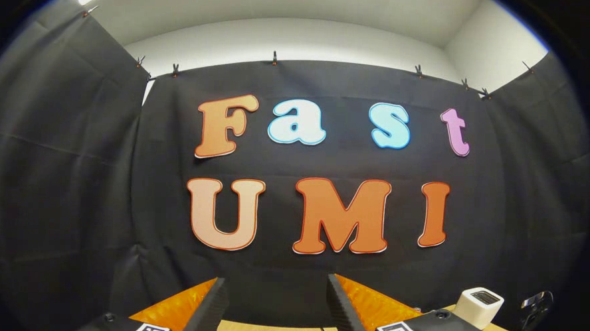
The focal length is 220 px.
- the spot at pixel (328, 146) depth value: 834 mm.
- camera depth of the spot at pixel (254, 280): 699 mm.
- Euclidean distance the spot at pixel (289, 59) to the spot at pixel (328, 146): 734 mm.
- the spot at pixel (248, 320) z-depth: 651 mm.
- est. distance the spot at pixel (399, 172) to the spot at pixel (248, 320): 938 mm.
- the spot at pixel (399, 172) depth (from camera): 778 mm.
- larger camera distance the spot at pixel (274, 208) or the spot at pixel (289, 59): The spot at pixel (289, 59).
